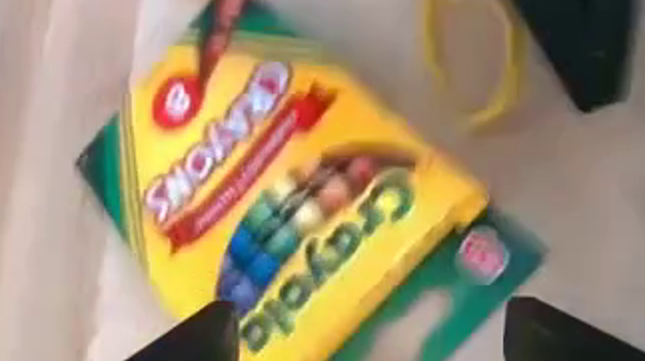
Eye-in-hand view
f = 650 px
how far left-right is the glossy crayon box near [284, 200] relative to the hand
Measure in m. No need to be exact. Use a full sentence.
With respect to the gripper tips, the lateral displacement of the glossy crayon box near [284, 200] is 0.02 m left.
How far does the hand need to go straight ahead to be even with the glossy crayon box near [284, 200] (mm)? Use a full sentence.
The gripper's remaining advance to be level with the glossy crayon box near [284, 200] is 45 mm.
